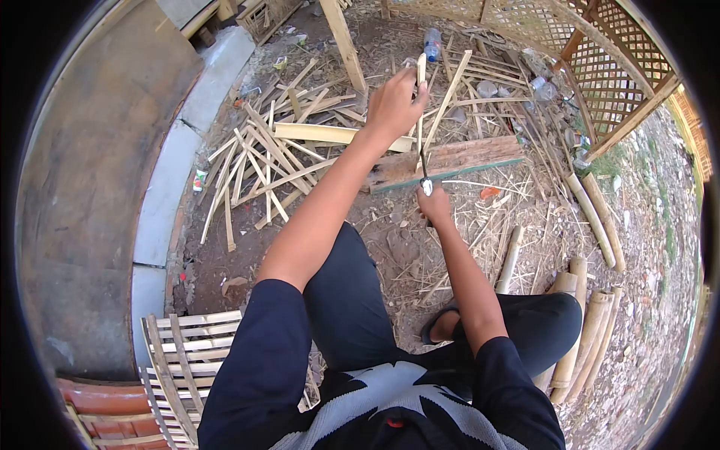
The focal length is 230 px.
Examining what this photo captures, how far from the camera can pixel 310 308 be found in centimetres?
36.7

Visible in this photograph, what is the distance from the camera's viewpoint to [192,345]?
54.0 centimetres

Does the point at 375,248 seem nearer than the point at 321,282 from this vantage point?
No

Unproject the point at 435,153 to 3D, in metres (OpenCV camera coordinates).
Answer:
(0.249, -0.286, 0.775)

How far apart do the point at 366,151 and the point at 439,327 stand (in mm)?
571

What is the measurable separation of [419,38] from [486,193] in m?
0.97

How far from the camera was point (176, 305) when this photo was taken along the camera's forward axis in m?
0.78

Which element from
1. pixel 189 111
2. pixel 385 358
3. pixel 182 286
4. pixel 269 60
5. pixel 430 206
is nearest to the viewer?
pixel 385 358

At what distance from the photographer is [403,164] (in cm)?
77.4

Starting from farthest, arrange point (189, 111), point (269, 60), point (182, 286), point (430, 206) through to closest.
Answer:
point (269, 60) → point (182, 286) → point (189, 111) → point (430, 206)

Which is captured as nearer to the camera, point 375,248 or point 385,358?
point 385,358

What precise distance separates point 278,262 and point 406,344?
0.60 meters

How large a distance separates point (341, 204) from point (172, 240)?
37.27 inches

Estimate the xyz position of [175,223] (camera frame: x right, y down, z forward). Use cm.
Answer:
(-83.9, -3.9, 76.0)

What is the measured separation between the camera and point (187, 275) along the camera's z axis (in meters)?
0.78

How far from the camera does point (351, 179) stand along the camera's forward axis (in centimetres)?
31.1

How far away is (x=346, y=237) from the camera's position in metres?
0.35

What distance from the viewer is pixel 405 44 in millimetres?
936

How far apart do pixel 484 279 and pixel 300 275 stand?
319mm

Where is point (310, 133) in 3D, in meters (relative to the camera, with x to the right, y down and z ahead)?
(-0.212, -0.375, 0.800)

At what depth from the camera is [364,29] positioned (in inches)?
38.36

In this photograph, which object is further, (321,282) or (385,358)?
(385,358)

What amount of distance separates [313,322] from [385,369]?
0.16m
